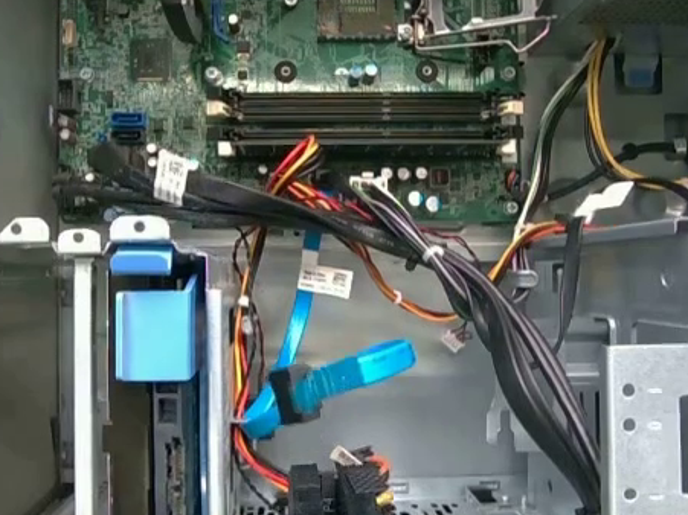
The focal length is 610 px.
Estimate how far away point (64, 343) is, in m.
0.33
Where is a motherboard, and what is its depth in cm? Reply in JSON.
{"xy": [243, 55], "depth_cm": 31.9}
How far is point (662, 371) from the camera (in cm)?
17.4
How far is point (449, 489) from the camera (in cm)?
33.0
